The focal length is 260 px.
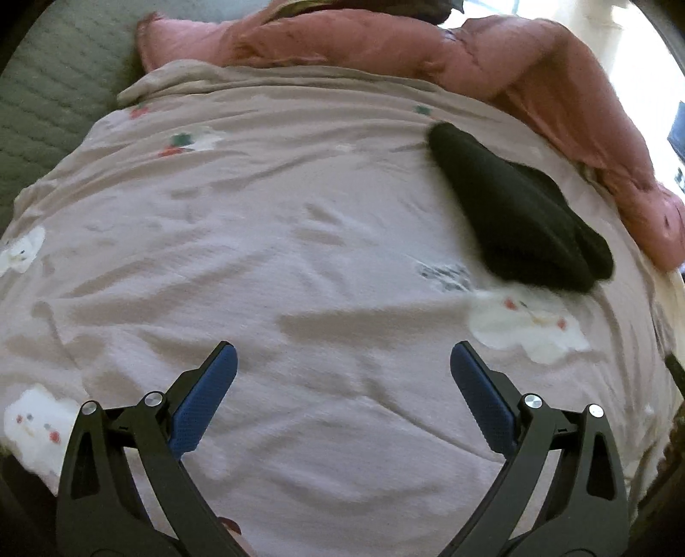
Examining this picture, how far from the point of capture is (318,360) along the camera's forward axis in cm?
14.9

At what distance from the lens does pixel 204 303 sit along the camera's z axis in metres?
0.16

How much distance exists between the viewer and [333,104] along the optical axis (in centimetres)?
38.1

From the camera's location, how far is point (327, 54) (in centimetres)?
42.9

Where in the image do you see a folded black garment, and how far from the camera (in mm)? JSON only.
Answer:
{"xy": [518, 210], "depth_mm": 183}

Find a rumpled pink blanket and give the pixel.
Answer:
[428,47]

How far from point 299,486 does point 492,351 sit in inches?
6.00

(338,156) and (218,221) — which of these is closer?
(218,221)

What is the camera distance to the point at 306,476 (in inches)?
4.16

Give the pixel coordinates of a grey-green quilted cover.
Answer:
(47,94)

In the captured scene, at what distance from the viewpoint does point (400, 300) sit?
0.578 ft

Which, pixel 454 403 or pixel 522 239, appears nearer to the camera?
pixel 454 403

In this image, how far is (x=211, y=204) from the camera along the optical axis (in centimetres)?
21.8

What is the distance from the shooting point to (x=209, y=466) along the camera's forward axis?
0.10 meters

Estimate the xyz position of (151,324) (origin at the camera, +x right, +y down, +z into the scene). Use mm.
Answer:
(-123, 31, 137)

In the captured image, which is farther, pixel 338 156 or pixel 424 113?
pixel 424 113

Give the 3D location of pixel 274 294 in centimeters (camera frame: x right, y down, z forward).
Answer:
(-4.4, 1.2, 17.0)

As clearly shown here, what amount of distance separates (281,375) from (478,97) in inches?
27.05

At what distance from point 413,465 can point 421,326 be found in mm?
90

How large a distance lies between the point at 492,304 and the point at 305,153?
26.1 centimetres
